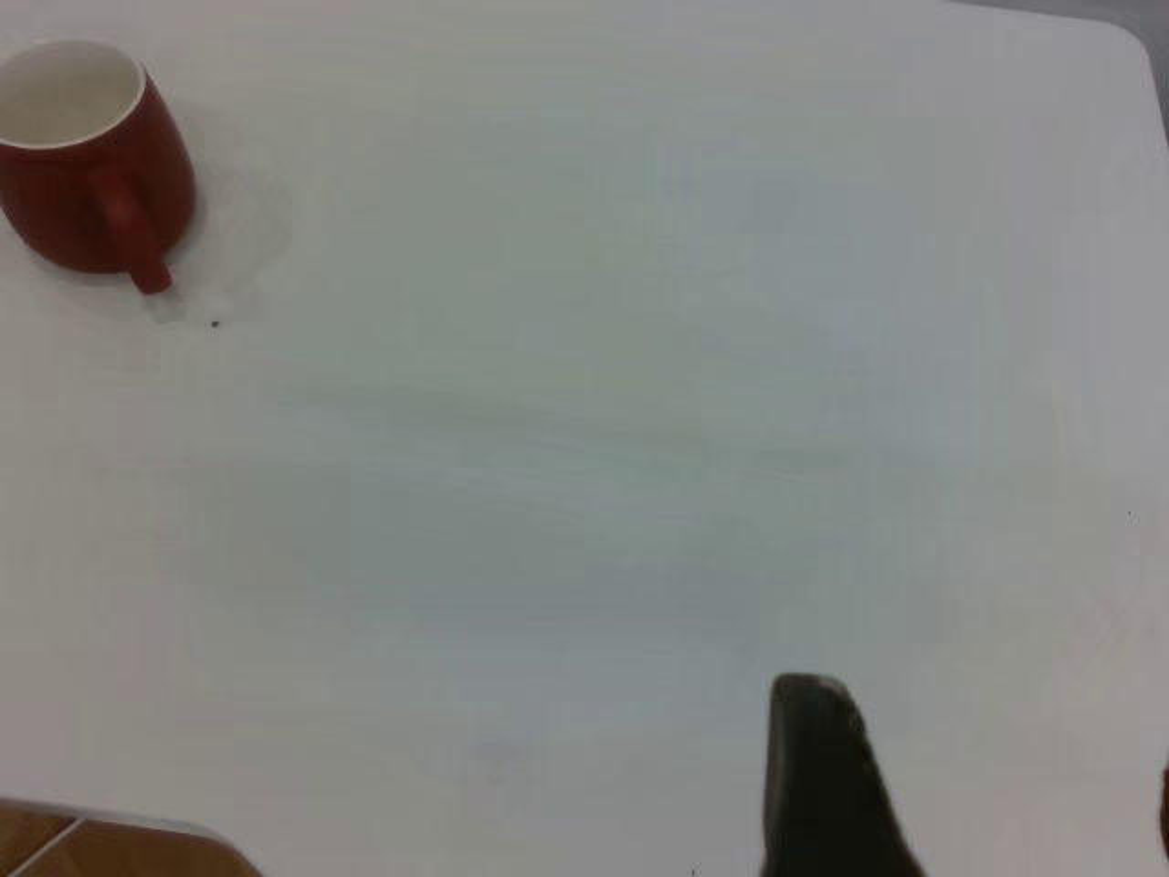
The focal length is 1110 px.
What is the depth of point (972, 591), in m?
0.494
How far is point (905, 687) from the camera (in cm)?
47.1
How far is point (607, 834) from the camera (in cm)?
43.8
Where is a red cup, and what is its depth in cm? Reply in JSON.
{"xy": [95, 163], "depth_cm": 51.1}
